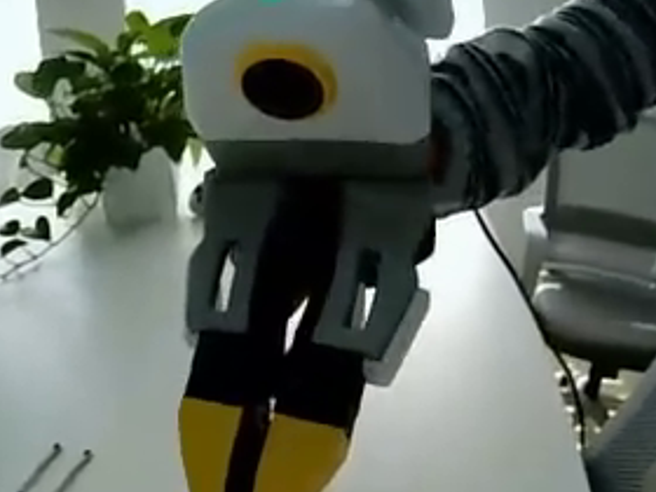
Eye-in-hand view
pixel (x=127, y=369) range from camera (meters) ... 0.381
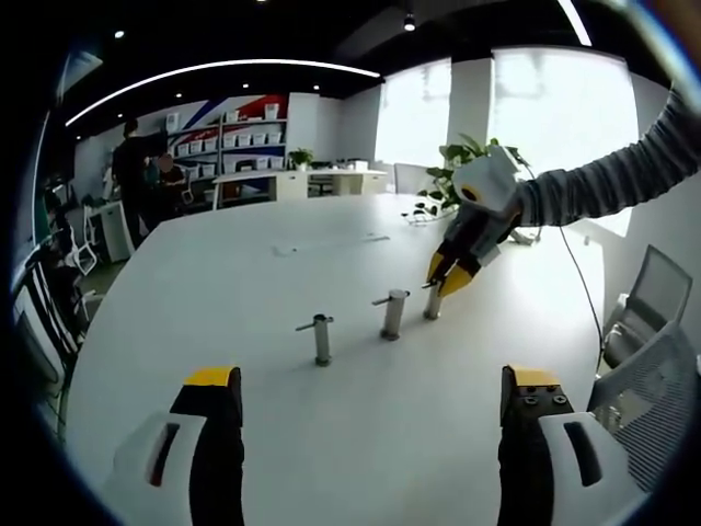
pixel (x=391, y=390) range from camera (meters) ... 0.213
